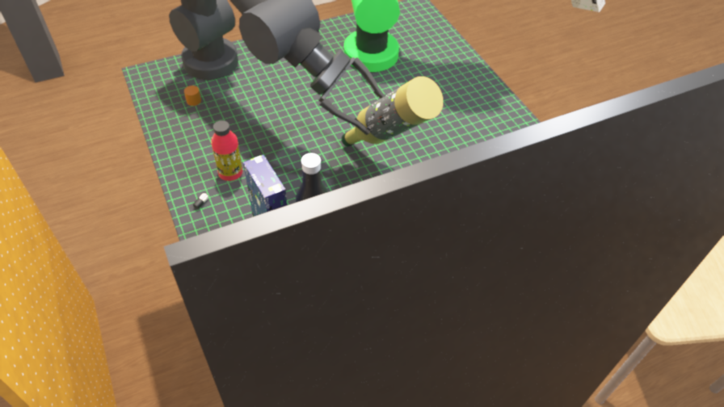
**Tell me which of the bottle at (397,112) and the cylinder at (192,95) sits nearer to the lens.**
Between the cylinder at (192,95) and the bottle at (397,112), the nearer to the camera turns out to be the bottle.

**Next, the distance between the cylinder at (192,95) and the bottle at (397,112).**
Straight-line distance, the cylinder at (192,95) to the bottle at (397,112): 0.54 m.

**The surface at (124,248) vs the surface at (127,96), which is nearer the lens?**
Comparing the surface at (124,248) with the surface at (127,96), the nearer to the camera is the surface at (124,248).

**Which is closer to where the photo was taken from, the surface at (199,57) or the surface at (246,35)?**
Of the surface at (199,57) and the surface at (246,35), the shallower in depth is the surface at (246,35).

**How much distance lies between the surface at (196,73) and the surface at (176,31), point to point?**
The direct distance between the surface at (196,73) and the surface at (176,31) works out to 0.10 m.

